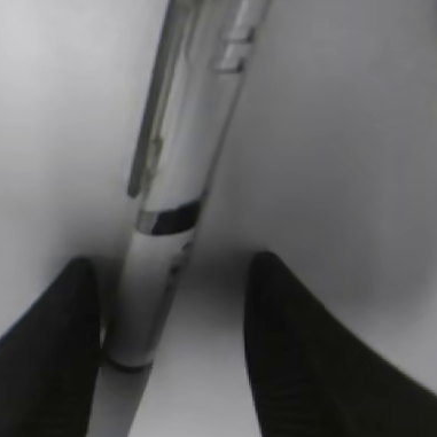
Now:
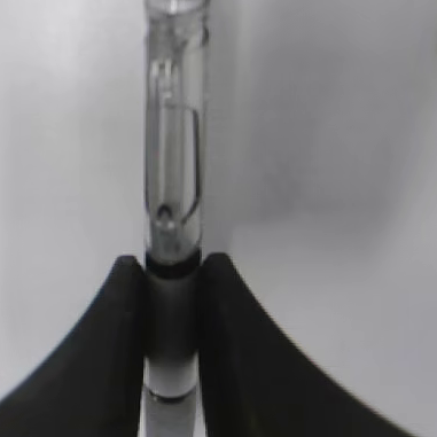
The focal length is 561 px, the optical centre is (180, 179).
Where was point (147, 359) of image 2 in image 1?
on the gripper
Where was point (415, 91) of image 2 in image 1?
[431, 76]
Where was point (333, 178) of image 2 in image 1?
[351, 210]
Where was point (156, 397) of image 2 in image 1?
moved
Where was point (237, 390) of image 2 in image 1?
on the gripper
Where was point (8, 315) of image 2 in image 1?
out of view
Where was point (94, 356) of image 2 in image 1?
on the gripper
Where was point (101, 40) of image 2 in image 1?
[2, 121]
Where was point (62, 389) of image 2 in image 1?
on the gripper
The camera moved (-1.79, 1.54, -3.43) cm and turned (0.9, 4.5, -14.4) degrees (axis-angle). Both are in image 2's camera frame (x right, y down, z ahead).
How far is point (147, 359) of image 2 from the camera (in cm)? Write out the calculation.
In image 1: it moves with the camera, so can't triangulate
Estimated depth ≈ 10.9 cm
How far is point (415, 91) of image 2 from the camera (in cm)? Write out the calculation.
In image 1: (431, 76)
Lens distortion: small
Corrected for the turn = (431, 76) rotated by (-0.9, -4.5, 14.4) degrees = (396, 146)
Shift in y = 146 - 91 = 55 px
Pixels from centre = 146 - 179 = -33 px
Depth = (focal length × move down - pixels from centre × move ahead) / shift = (561 × 1.54 - (-33) × (-3.43)) / 55 = (863.94 - 113.19) / 55 = 750.75 / 55 = 13.7 cm
